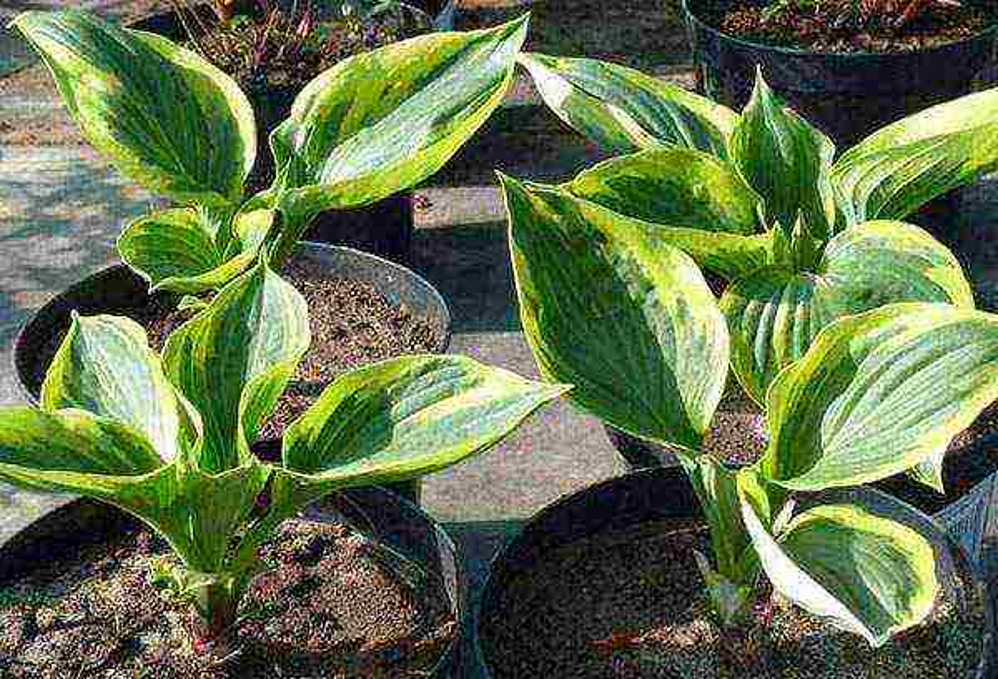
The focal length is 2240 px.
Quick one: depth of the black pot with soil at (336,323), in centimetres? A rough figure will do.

Close to 109 centimetres.

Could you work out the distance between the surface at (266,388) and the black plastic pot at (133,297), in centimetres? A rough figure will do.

Looks like 29 centimetres.

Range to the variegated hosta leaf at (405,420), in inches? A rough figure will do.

Approximately 32 inches.

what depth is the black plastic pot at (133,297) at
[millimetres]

The depth is 1092 millimetres.

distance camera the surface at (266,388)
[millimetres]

Maybe 820 millimetres.

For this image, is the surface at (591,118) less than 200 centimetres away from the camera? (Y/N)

Y

